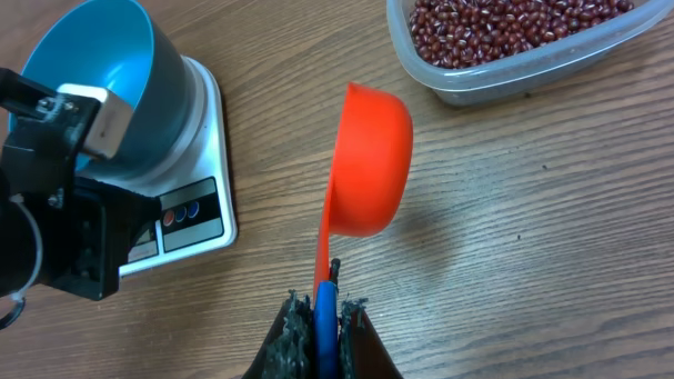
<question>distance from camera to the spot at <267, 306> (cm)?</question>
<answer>~29.9 cm</answer>
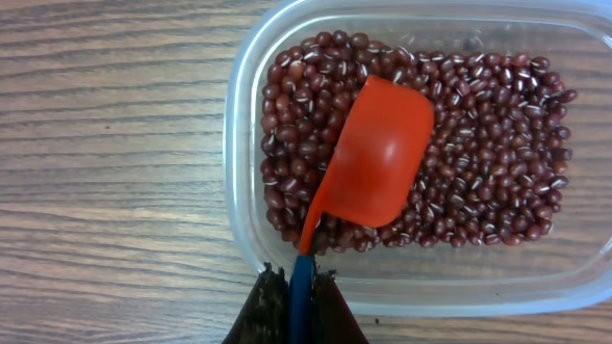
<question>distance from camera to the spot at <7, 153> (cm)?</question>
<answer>~18.5 cm</answer>
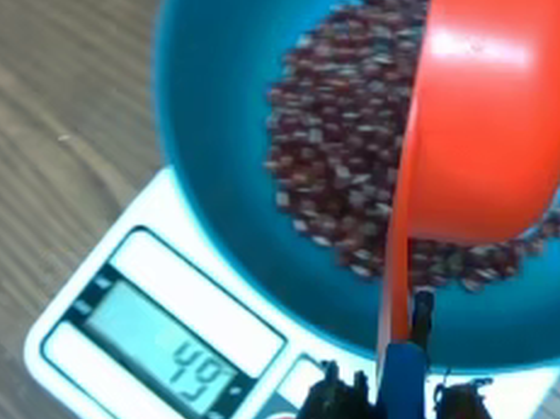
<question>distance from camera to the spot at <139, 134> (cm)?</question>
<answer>~32.0 cm</answer>
